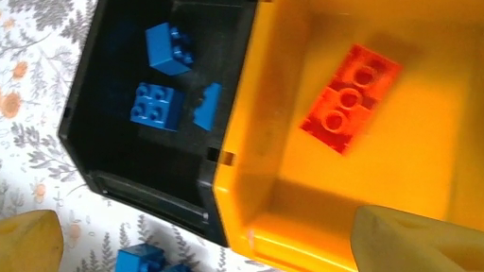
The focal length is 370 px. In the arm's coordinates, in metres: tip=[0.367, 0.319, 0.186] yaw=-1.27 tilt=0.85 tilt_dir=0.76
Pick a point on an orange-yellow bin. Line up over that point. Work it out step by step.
Orange-yellow bin: at (426, 152)
Going straight down, the gripper lands at: (322, 207)
Gap right in the picture ~ 0.063 m
Gap up in the picture ~ 0.030 m
Picture right, in the arm's axes = (cos(yaw), sin(yaw)) = (cos(-1.27), sin(-1.27)) = (0.296, -0.955)
Picture up, in the arm's axes = (-sin(yaw), cos(yaw)) = (0.955, 0.296)
Move = gap right * picture right + gap up * picture up = 0.063 * (0.296, -0.955) + 0.030 * (0.955, 0.296) = (0.047, -0.051) m
New position = tip + move = (0.367, 0.319) + (0.047, -0.051) = (0.414, 0.268) m
Length of the move = sqrt(0.047**2 + (-0.051)**2) = 0.069 m
Lined up already (within 0.02 m)? 0.069 >= 0.02, so no
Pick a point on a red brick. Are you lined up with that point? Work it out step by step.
Red brick: at (348, 96)
Going straight down, the gripper lands at: (322, 207)
Gap right in the picture ~ 0.026 m
Gap up in the picture ~ 0.064 m
Picture right, in the arm's axes = (cos(yaw), sin(yaw)) = (cos(-1.27), sin(-1.27)) = (0.296, -0.955)
Picture up, in the arm's axes = (-sin(yaw), cos(yaw)) = (0.955, 0.296)
Move = gap right * picture right + gap up * picture up = 0.026 * (0.296, -0.955) + 0.064 * (0.955, 0.296) = (0.069, -0.006) m
New position = tip + move = (0.367, 0.319) + (0.069, -0.006) = (0.436, 0.313) m
Length of the move = sqrt(0.069**2 + (-0.006)**2) = 0.069 m
Lined up (within 0.02 m)? 0.069 >= 0.02, so no
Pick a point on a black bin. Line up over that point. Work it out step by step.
Black bin: at (116, 71)
Going straight down, the gripper lands at: (322, 207)
Gap right in the picture ~ -0.128 m
Gap up in the picture ~ 0.098 m
Picture right, in the arm's axes = (cos(yaw), sin(yaw)) = (cos(-1.27), sin(-1.27)) = (0.296, -0.955)
Picture up, in the arm's axes = (-sin(yaw), cos(yaw)) = (0.955, 0.296)
Move = gap right * picture right + gap up * picture up = -0.128 * (0.296, -0.955) + 0.098 * (0.955, 0.296) = (0.056, 0.151) m
New position = tip + move = (0.367, 0.319) + (0.056, 0.151) = (0.423, 0.470) m
Length of the move = sqrt(0.056**2 + 0.151**2) = 0.161 m
Lined up already (within 0.02 m)? 0.161 >= 0.02, so no
